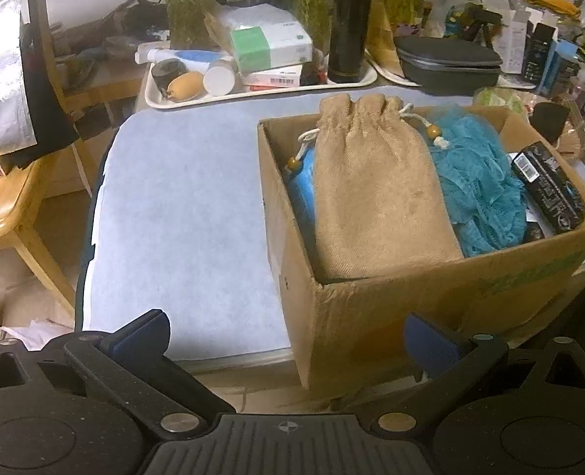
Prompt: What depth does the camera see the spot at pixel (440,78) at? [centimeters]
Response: I'd say 58.6 centimeters.

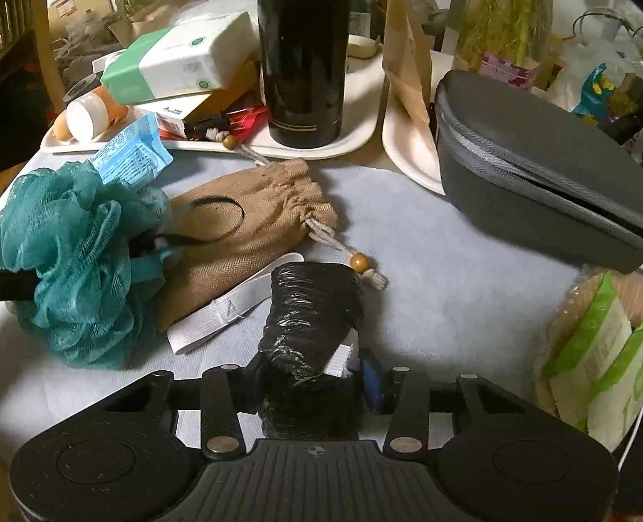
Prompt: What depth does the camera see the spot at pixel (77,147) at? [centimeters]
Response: I'd say 24.9 centimeters.

